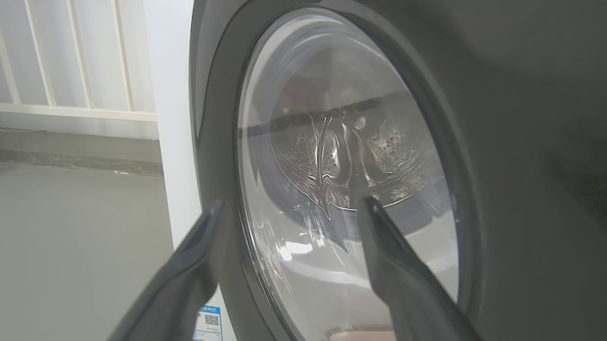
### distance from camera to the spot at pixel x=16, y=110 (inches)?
48.3in

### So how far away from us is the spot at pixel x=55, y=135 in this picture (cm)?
134.0cm

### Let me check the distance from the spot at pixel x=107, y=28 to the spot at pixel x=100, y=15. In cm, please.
5.1cm

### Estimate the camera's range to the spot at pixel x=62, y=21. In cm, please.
112.5cm

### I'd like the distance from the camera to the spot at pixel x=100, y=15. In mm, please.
1131mm

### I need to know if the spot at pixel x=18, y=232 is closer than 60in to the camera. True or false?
True

